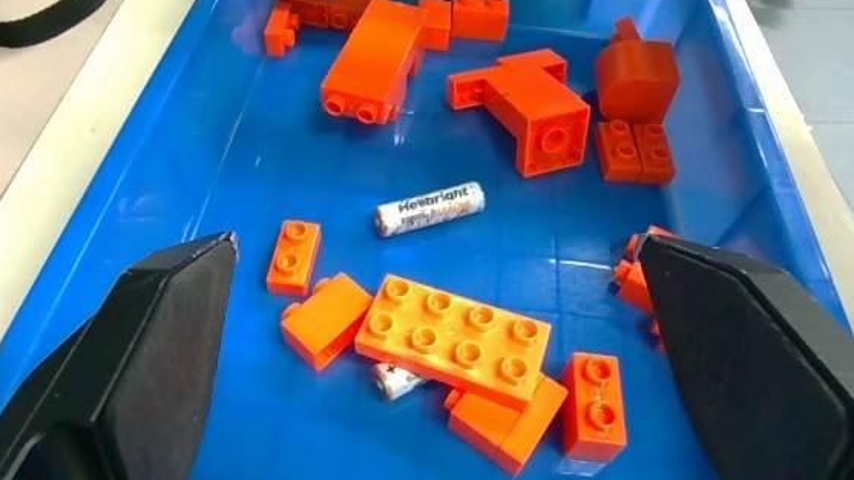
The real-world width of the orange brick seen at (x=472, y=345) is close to 2.9 centimetres.
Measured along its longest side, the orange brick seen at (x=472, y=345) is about 5.6 centimetres.
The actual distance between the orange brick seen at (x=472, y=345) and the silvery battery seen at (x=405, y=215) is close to 6.4 centimetres.
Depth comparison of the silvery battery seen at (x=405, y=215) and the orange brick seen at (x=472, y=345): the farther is the silvery battery.
